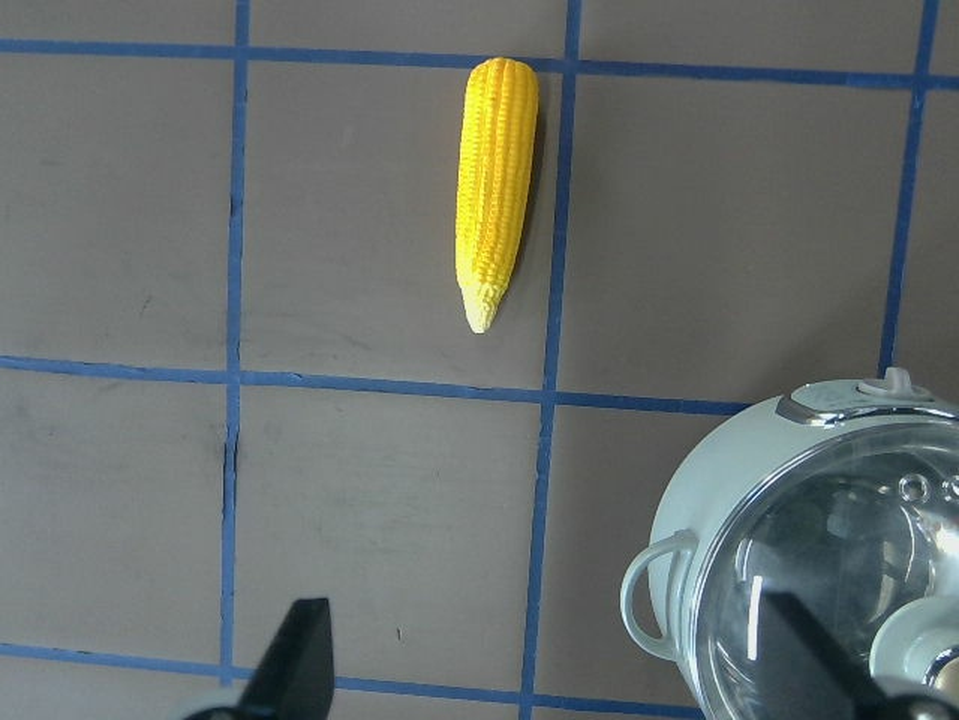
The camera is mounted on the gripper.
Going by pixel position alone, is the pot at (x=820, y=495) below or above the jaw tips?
above
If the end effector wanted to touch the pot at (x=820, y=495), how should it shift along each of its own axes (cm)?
right by 20.9, down by 6.1, forward by 28.9
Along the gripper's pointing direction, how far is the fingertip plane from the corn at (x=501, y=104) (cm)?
32.1
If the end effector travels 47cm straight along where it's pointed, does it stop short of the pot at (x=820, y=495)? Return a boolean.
false
